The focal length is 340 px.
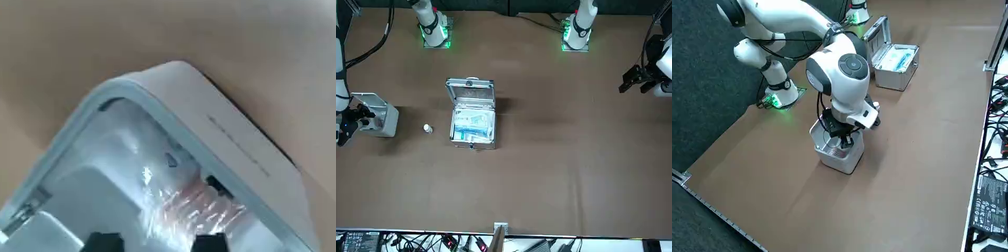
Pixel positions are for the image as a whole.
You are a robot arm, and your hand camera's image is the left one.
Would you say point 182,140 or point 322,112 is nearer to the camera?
point 182,140

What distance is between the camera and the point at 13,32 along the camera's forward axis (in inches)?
11.81

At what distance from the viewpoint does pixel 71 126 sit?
0.167m

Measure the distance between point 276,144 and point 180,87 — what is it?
0.110 m

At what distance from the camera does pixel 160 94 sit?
156 mm

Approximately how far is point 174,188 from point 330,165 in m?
0.125

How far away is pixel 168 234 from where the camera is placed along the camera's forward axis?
0.960 ft

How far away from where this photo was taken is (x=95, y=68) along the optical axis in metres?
0.286

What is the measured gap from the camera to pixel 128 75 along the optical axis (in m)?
0.162

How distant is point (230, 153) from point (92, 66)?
0.165 metres

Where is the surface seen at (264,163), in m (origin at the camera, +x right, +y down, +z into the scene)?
(0.057, 0.022, 0.198)

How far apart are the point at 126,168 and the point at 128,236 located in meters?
0.056

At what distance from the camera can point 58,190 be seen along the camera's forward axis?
22.7 cm

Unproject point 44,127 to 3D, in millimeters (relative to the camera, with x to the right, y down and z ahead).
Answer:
(-115, 1, 320)

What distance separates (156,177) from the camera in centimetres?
28.5

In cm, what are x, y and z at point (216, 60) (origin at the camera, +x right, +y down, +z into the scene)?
(3.7, -4.9, 25.4)

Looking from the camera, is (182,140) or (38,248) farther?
(38,248)

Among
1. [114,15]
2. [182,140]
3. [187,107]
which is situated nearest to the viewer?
[182,140]

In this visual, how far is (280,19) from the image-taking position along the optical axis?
23.3 cm

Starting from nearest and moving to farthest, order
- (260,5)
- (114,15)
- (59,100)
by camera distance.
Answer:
(260,5), (114,15), (59,100)

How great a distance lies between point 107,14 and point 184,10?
0.062 metres

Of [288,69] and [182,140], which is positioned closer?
[182,140]

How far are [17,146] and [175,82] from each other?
0.216 metres
